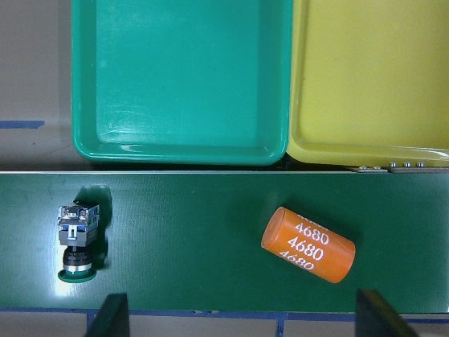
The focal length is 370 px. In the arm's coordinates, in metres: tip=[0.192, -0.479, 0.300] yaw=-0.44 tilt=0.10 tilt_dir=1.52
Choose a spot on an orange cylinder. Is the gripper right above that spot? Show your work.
Orange cylinder: pixel (309, 245)
Going straight down, the gripper lands at: (233, 215)
Gap right in the image ≈ 0.074 m
Gap up in the image ≈ -0.025 m
Image right, in the arm's axes = (cos(yaw), sin(yaw)) = (cos(-0.44), sin(-0.44)) = (0.905, -0.426)
Image up, in the arm's axes = (-sin(yaw), cos(yaw)) = (0.426, 0.905)
Move = gap right × image right + gap up × image up = 0.074 × (0.905, -0.426) + (-0.025) × (0.426, 0.905) = (0.056, -0.054) m
New position = tip + move = (0.192, -0.479) + (0.056, -0.054) = (0.248, -0.533) m
Distance to move = √(0.056² + (-0.054)²) = 0.078 m
Lined up (within 0.02 m)? 0.078 ≥ 0.02, so no
